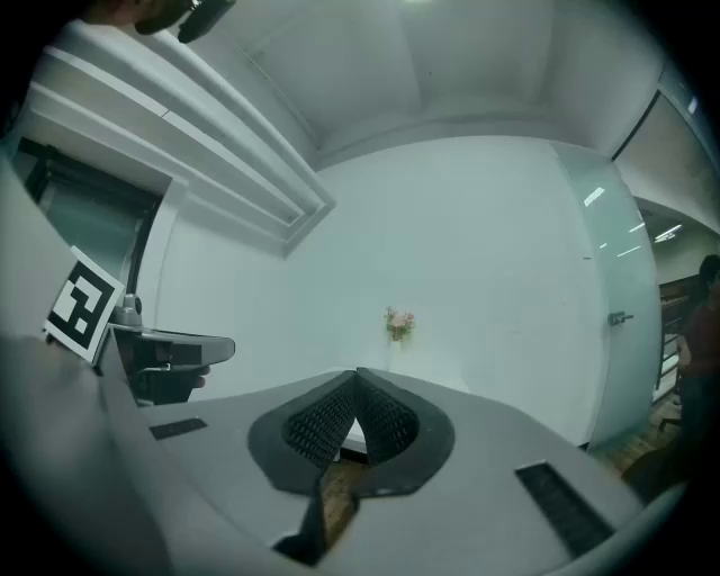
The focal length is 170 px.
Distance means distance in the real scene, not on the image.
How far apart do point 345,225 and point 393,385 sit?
125.4cm

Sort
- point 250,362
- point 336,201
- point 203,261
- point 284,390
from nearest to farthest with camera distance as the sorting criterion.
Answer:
point 284,390 < point 203,261 < point 250,362 < point 336,201

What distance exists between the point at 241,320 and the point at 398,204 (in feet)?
4.455

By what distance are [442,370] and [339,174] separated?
5.509 feet

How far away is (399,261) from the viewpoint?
103.3 centimetres

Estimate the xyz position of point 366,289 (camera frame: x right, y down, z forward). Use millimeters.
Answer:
(40, 25, 1085)

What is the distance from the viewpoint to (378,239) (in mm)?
1110

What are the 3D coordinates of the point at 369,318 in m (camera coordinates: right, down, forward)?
(0.059, 0.207, 1.045)

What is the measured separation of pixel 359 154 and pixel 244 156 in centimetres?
99.2

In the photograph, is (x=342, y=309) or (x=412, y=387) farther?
(x=342, y=309)

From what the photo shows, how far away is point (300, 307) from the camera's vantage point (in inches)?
49.26

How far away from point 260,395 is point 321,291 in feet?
3.816

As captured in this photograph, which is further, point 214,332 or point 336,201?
point 336,201

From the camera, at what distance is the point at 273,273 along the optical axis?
131.7 cm

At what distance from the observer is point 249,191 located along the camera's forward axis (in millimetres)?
1086

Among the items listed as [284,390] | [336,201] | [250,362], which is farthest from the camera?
[336,201]

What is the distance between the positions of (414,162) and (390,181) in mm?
254

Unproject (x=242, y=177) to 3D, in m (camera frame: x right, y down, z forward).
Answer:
(-0.842, -0.779, 0.951)

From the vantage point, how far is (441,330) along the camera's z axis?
2.901ft

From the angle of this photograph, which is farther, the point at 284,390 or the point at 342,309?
the point at 342,309

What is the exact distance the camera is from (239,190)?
100.7cm

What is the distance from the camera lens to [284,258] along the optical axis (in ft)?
4.633

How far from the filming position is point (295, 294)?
4.239 ft
